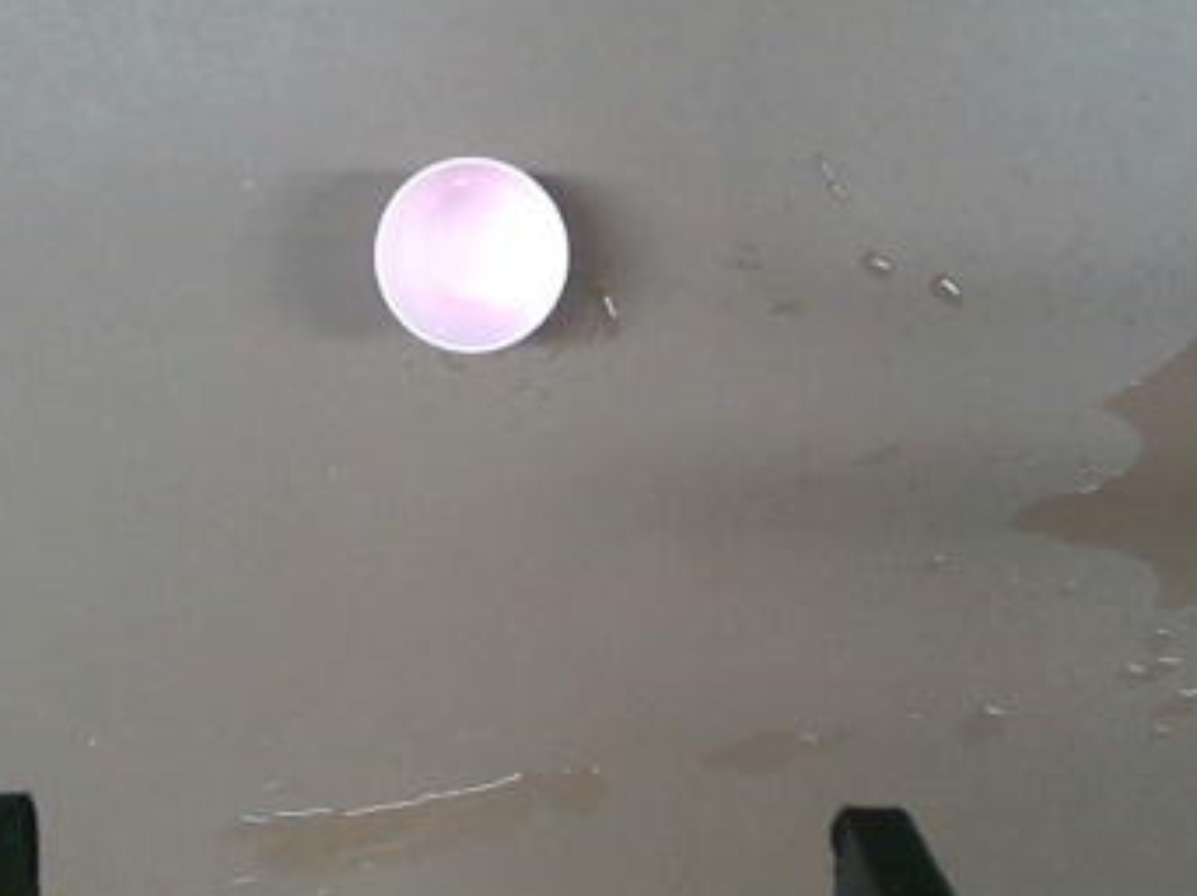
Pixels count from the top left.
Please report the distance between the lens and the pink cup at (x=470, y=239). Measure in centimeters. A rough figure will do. Roughly 59 centimeters.
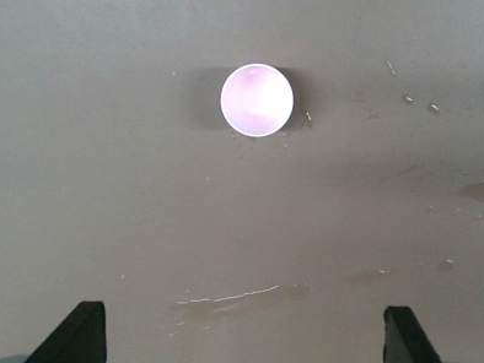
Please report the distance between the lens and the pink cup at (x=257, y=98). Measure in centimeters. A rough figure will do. Roughly 56 centimeters.
